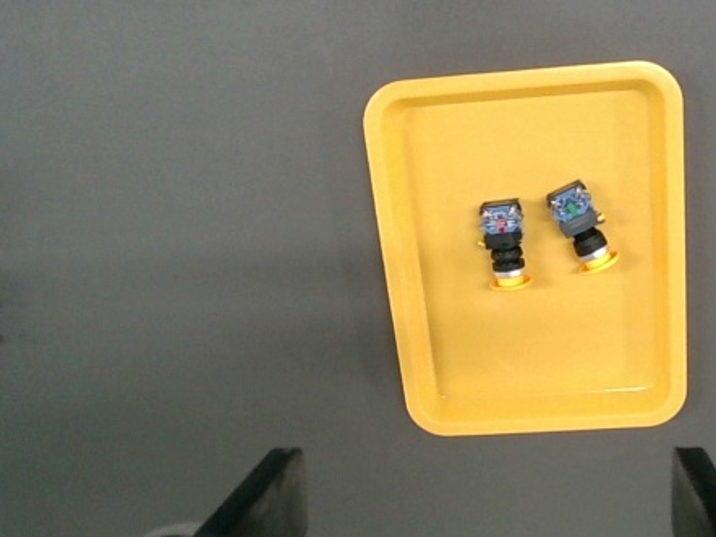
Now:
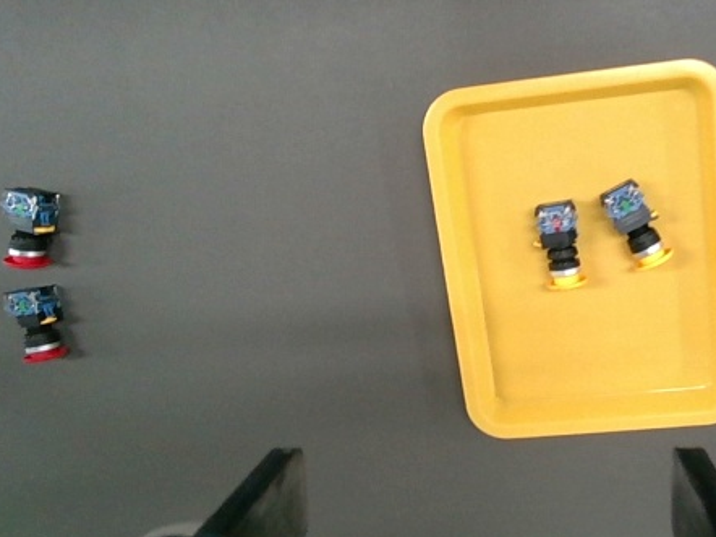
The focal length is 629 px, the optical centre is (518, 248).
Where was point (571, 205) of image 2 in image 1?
[516, 205]
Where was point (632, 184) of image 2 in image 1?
[580, 186]
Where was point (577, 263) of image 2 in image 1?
[522, 264]
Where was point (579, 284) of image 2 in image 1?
[523, 285]
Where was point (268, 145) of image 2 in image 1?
[199, 128]
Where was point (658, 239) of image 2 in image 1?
[604, 242]
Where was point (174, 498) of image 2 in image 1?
[103, 488]
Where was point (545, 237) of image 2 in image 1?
[489, 237]
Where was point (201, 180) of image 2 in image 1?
[127, 163]
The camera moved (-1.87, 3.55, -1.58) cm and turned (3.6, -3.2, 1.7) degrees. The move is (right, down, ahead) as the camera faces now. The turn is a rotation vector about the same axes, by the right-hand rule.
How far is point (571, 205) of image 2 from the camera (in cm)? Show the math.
Match in image 1: (516, 205)
Lens distortion: small
With the camera's turn undone = (516, 205) rotated by (-3.6, 3.2, -1.7) degrees = (550, 244)
Parallax in y = 244 − 205 = 39 px
Pixels from centre = 244 − 248 = -4 px
Depth = (focal length × move down − pixels from centre × move ahead) / parallax = (629 × 3.55 − (-4) × (-1.58)) / 39 = (2232.95 − 6.32) / 39 = 2226.63 / 39 = 57.1 cm
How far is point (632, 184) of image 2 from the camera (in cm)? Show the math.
Match in image 1: (580, 186)
Lens distortion: small
With the camera's turn undone = (580, 186) rotated by (-3.6, 3.2, -1.7) degrees = (614, 223)
Parallax in y = 223 − 184 = 39 px
Pixels from centre = 223 − 248 = -25 px
Depth = (focal length × move down − pixels from centre × move ahead) / parallax = (629 × 3.55 − (-25) × (-1.58)) / 39 = (2232.95 − 39.5) / 39 = 2193.45 / 39 = 56.2 cm
